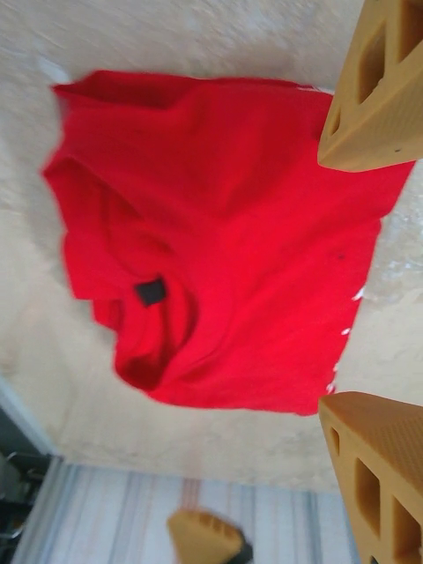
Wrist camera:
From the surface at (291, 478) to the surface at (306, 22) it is 60.5 centimeters.
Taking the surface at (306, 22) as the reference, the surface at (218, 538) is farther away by 14.6 centimeters.
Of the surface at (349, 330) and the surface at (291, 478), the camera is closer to the surface at (349, 330).
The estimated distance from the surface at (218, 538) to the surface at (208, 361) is 16.7 centimeters.
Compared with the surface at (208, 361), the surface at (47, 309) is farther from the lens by 5.8 centimeters.
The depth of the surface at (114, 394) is 40.4 centimeters.
